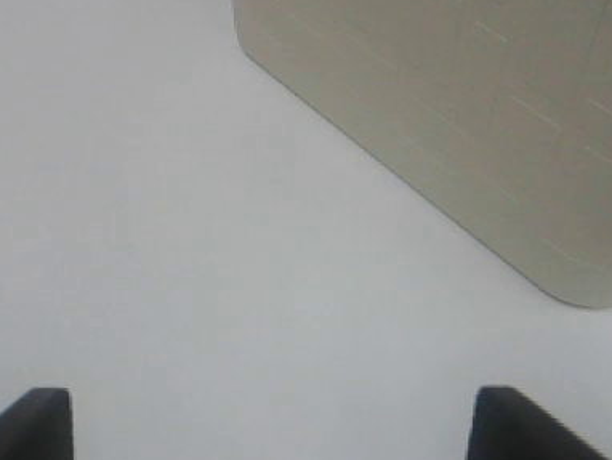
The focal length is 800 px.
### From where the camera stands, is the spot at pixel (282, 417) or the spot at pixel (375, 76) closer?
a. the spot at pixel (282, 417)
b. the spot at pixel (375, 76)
a

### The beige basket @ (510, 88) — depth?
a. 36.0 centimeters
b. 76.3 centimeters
a

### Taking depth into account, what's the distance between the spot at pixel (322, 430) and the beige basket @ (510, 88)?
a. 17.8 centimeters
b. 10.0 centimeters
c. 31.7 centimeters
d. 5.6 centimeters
a

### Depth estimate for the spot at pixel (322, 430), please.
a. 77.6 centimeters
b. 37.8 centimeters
b

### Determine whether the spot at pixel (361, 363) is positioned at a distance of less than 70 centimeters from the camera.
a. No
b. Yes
b

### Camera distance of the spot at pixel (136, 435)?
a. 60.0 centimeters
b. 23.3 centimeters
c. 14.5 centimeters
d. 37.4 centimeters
d

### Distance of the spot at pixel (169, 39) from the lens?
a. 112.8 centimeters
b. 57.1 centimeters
b

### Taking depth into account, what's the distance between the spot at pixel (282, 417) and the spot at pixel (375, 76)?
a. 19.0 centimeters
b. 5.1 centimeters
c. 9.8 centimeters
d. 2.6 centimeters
a

